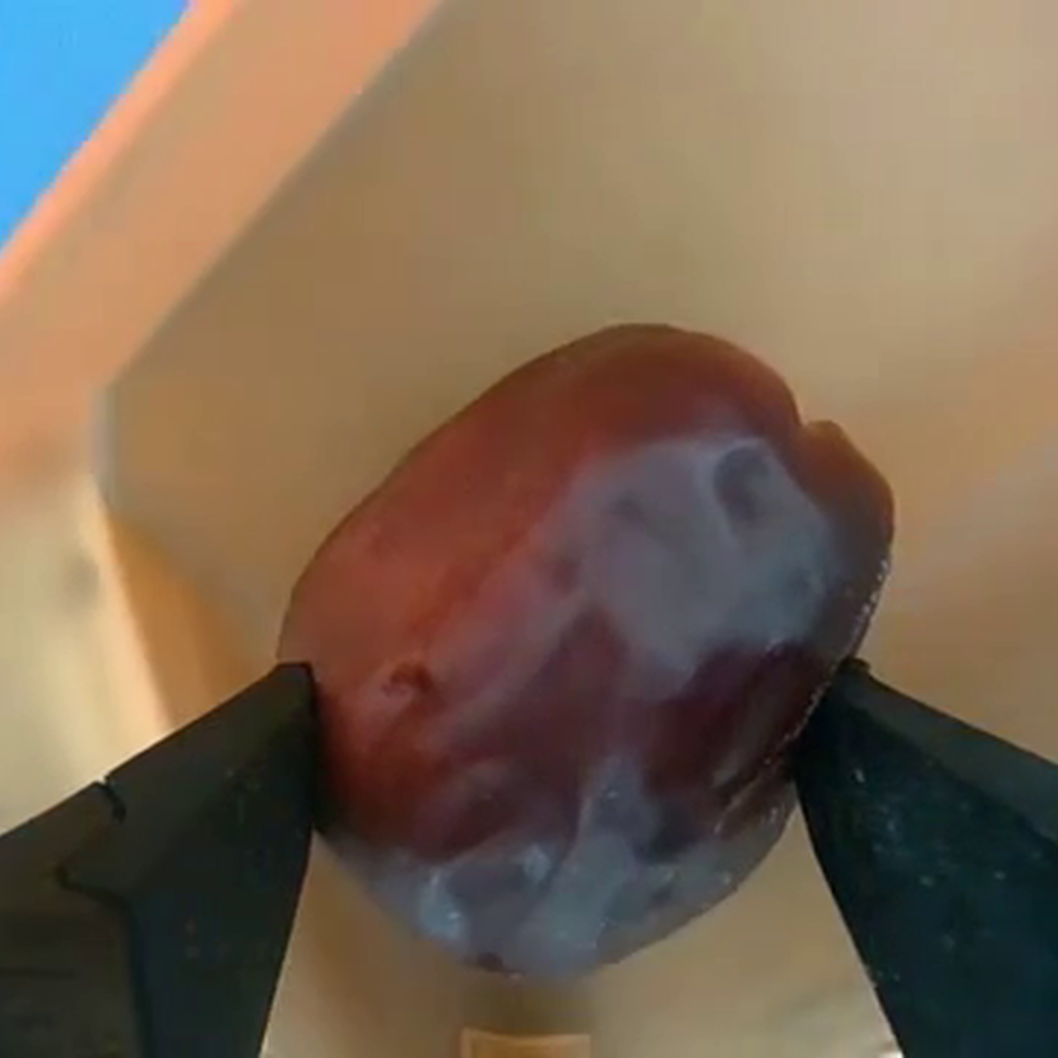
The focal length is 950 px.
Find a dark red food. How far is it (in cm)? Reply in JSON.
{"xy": [589, 633], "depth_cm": 9.2}
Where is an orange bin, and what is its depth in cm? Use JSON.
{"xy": [248, 265], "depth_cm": 14.3}
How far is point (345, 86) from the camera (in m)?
0.13
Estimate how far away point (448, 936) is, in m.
0.10
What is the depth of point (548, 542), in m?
0.09
